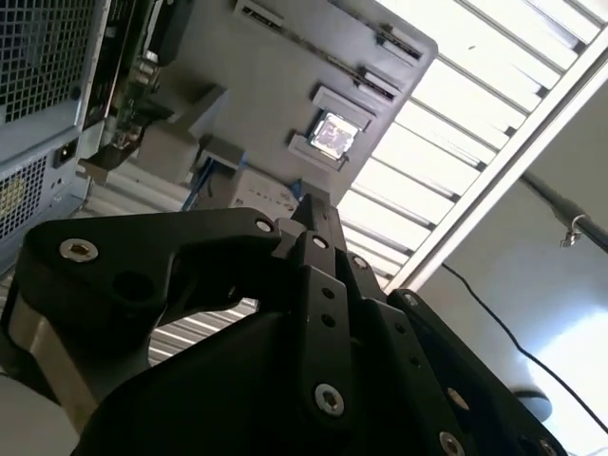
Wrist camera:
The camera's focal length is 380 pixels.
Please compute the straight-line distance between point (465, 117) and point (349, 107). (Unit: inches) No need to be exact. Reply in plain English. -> Going straight from point (465, 117) to point (349, 107) covers 4 inches.
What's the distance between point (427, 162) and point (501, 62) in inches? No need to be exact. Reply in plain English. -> distance from point (427, 162) to point (501, 62) is roughly 4 inches
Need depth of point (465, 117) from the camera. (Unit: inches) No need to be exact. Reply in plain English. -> Relative to the camera, point (465, 117) sits at a depth of 14 inches.
